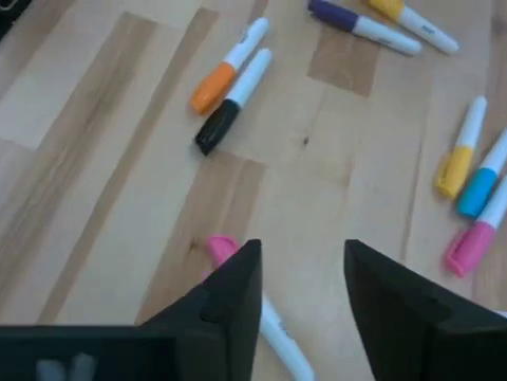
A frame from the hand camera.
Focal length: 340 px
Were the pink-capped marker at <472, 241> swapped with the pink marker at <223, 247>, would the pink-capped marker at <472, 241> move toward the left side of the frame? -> yes
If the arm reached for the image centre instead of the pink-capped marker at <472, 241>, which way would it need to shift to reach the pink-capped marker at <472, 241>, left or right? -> right
